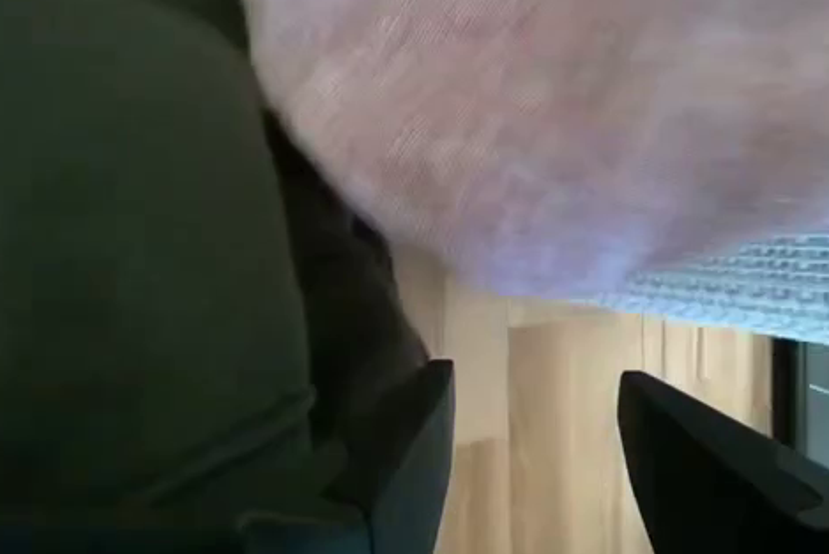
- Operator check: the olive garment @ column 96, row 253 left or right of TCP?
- Left.
